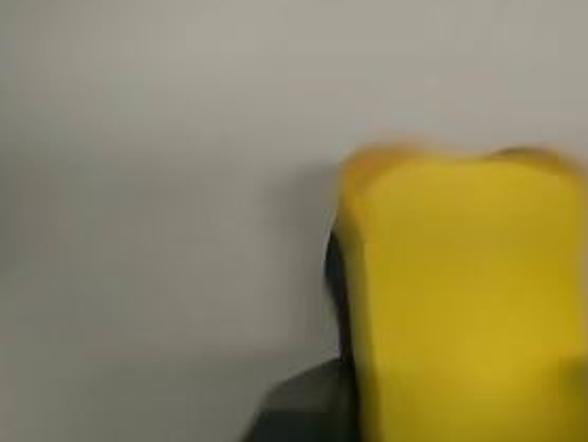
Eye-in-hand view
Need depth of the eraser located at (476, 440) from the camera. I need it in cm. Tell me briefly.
Roughly 9.0 centimeters.

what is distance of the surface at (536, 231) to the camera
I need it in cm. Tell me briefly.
Approximately 10.3 centimeters.

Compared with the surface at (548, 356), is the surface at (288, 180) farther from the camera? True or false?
true

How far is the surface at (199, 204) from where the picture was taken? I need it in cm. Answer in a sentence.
It's roughly 12.7 centimeters from the lens.

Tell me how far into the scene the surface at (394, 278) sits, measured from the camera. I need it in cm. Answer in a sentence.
It's roughly 9.9 centimeters from the lens.

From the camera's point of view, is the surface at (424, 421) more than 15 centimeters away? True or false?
false

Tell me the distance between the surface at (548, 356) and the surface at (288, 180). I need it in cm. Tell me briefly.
About 5.0 centimeters.

